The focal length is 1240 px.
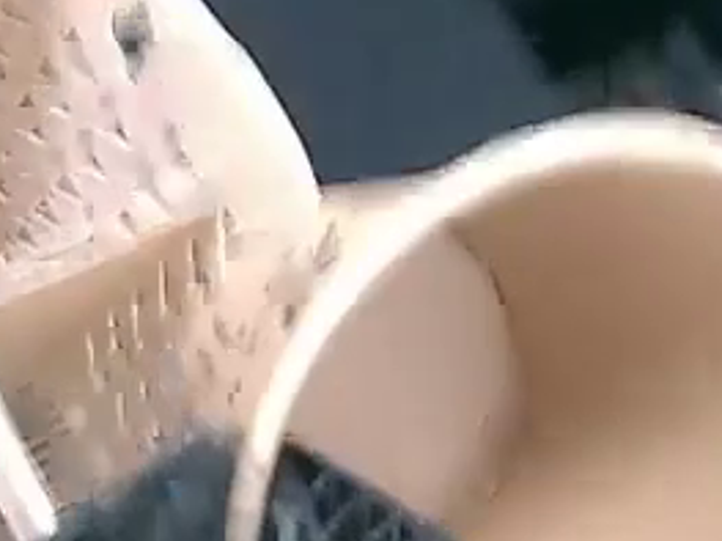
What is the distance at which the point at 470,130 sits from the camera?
46.3cm

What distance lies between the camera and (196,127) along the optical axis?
10.26 inches

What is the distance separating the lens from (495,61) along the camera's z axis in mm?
480

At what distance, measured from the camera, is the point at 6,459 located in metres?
0.198

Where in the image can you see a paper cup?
[632,443]

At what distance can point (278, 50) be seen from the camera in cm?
43.3

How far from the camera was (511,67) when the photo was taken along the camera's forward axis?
1.585 feet

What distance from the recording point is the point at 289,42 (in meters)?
0.436
